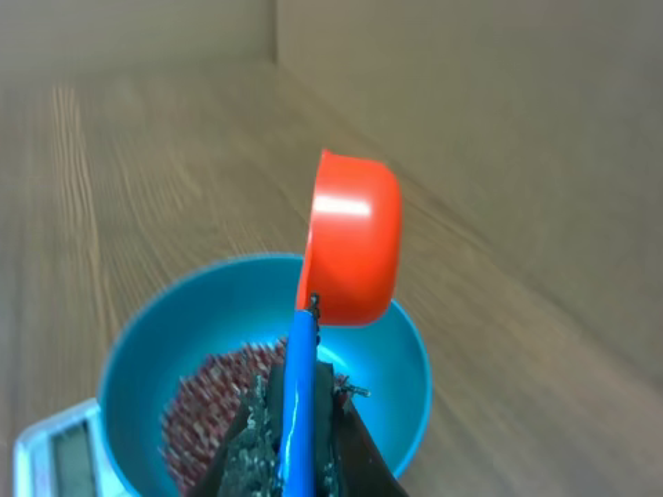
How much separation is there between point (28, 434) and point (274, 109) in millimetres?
580

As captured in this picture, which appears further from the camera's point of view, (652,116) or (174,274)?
(174,274)

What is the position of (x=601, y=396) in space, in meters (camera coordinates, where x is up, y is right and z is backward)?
(-0.113, 0.205, -0.348)

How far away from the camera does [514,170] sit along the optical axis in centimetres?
42.8

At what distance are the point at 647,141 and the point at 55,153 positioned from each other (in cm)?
66.1

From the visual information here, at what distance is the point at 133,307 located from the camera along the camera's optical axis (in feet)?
1.29

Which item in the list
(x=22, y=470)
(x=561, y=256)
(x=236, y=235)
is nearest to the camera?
(x=22, y=470)

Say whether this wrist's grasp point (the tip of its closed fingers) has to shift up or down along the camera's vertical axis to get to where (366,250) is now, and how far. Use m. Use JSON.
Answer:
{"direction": "up", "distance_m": 0.034}

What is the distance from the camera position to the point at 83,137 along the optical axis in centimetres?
63.9

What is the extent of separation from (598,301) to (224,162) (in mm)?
455

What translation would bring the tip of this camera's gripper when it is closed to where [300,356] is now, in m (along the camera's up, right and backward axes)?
(0.015, -0.002, 0.013)

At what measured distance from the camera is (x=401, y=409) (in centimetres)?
25.0

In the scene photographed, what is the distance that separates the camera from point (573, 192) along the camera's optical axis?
14.88 inches

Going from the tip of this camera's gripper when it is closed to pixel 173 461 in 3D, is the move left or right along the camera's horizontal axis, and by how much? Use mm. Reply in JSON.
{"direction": "left", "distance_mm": 84}

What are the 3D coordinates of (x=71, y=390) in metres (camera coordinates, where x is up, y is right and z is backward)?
(-0.106, -0.195, -0.327)

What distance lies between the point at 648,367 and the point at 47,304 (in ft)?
1.67

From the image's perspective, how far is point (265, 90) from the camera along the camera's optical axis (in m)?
0.81

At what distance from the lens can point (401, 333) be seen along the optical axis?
0.26 m

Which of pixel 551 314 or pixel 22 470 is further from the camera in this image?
pixel 551 314

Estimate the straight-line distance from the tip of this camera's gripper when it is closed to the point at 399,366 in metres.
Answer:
0.17

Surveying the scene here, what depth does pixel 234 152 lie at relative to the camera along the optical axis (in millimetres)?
620

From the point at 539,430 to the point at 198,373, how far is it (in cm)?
24.2

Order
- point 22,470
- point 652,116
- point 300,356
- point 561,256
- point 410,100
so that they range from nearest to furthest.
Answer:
point 300,356 < point 22,470 < point 652,116 < point 561,256 < point 410,100

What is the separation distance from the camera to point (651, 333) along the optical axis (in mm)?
353

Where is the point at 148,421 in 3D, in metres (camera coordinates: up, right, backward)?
(-0.098, -0.103, -0.249)

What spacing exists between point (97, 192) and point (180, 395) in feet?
1.16

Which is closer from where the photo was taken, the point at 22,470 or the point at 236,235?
the point at 22,470
